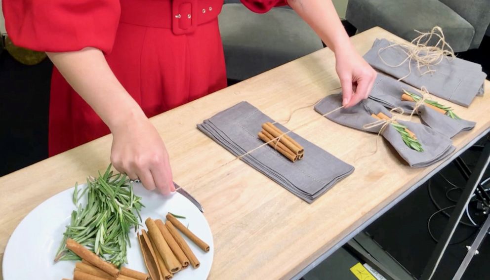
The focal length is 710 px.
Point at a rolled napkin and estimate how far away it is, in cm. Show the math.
Position in the image: (269, 159)
Edges: (210, 118), (333, 184)
Apparent size = √((333 - 210)² + (184 - 118)²) = 140 px
Physical size ≈ 22.1 cm
Depth = focal length · physical size / apparent size = 710 · 22.1 / 140 = 112.1 cm
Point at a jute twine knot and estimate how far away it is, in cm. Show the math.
Position in the image: (423, 52)
Edges: (383, 61), (450, 46)
Apparent size = √((450 - 383)² + (61 - 46)²) = 69 px
Physical size ≈ 13.7 cm
Depth = focal length · physical size / apparent size = 710 · 13.7 / 69 = 141.0 cm
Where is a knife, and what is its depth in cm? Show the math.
Position in the image: (183, 193)
Edges: (131, 180), (203, 208)
Apparent size = √((203 - 131)² + (208 - 180)²) = 77 px
Physical size ≈ 11.3 cm
Depth = focal length · physical size / apparent size = 710 · 11.3 / 77 = 104.2 cm
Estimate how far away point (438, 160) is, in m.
1.15
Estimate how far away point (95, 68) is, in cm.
98.6
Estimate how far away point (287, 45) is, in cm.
193.7
